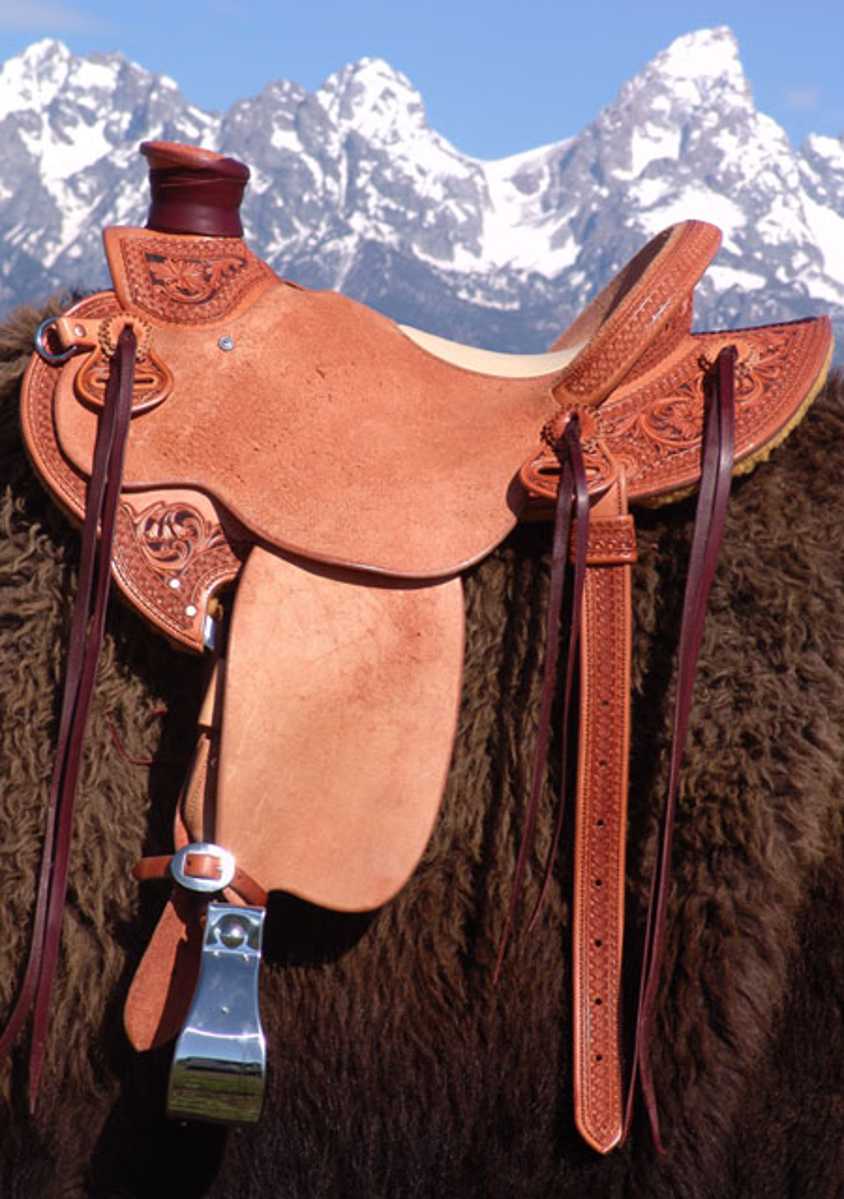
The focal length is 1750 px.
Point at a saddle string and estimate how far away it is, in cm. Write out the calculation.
Position in the image: (681, 712)
Opposite edges: (625, 1134), (732, 346)
Span in the image = sqrt((732 - 625)**2 + (1134 - 346)**2) = 795 px
True span ~ 67.0 cm
Distance from the camera = focal length * true span / span in the image = 1750 * 67.0 / 795 = 147.5 cm
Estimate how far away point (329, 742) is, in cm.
147.9
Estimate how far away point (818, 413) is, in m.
1.591
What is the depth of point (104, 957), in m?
1.520
